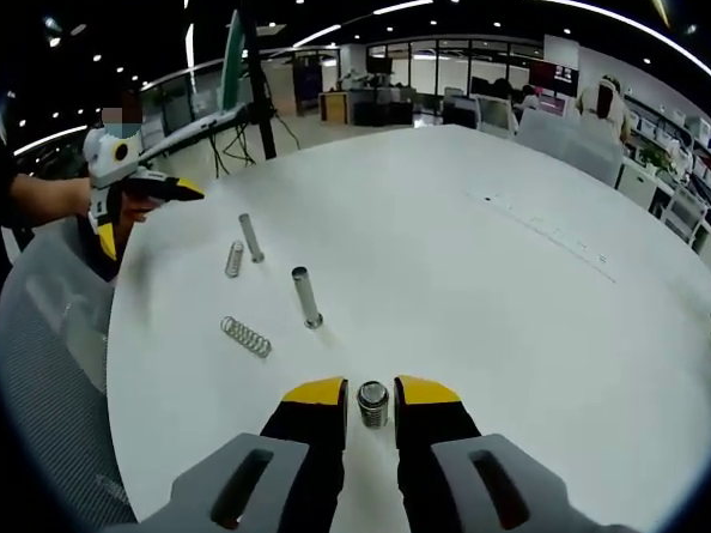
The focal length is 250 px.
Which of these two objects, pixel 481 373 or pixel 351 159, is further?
pixel 351 159

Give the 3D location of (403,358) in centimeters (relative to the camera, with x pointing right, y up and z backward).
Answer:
(3.7, -7.0, -18.2)

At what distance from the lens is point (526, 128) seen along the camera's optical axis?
73.5cm

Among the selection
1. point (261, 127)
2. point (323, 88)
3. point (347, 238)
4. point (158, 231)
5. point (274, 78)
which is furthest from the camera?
point (323, 88)

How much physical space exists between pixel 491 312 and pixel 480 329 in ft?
0.084

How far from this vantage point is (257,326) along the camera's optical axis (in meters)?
0.212

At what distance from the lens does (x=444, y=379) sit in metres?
0.165

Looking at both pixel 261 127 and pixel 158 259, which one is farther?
pixel 261 127

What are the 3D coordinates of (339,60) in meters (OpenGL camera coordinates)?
(-0.414, 4.832, -4.518)

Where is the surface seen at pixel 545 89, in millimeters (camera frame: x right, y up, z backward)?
(2437, 2323, -1969)

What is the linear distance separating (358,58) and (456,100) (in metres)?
2.801

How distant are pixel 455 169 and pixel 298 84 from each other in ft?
19.491

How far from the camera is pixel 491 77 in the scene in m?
3.641

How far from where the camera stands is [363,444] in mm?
134

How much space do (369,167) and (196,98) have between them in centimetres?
556.7

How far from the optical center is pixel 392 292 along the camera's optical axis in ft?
0.769

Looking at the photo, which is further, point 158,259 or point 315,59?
point 315,59

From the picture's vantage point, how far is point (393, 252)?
279 millimetres

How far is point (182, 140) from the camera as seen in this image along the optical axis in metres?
0.406

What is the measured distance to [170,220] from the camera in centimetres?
40.6

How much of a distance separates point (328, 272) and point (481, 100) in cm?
274.5

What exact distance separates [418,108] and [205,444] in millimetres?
5971

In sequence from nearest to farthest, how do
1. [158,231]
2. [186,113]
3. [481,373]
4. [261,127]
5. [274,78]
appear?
[481,373]
[158,231]
[261,127]
[186,113]
[274,78]
